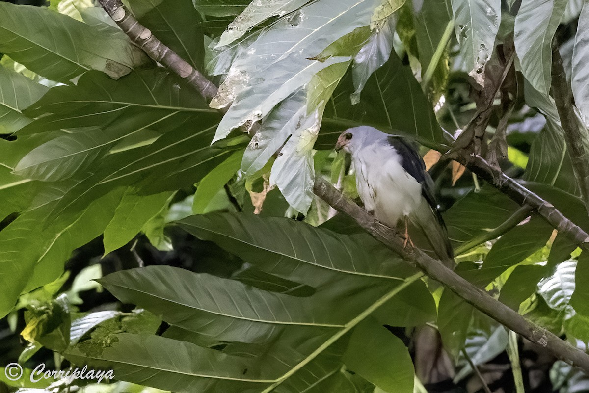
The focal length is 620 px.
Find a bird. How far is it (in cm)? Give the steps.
Pixel: (396, 185)
Edges: (353, 127), (453, 265)
Size in the image = sqrt((453 - 353)**2 + (265 - 127)**2) = 170 px
Real size ~ 31.2 cm
Distance = focal length * real size / size in the image = 620 * 31.2 / 170 = 113.8 cm
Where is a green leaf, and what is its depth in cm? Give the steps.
Pixel: (298, 247)
Edges: (179, 222), (413, 270)
Size in the image = sqrt((413 - 179)**2 + (270 - 222)**2) = 239 px
Real size ~ 44.4 cm
Distance = focal length * real size / size in the image = 620 * 44.4 / 239 = 115.2 cm
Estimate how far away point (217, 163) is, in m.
1.270
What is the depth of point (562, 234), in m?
1.145
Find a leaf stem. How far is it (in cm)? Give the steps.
Pixel: (496, 230)
Edges: (456, 254), (532, 209)
Size in the image = sqrt((532 - 456)**2 + (254 - 209)**2) = 88 px
Real size ~ 16.8 cm
Distance = focal length * real size / size in the image = 620 * 16.8 / 88 = 118.4 cm
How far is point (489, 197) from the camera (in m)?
1.168
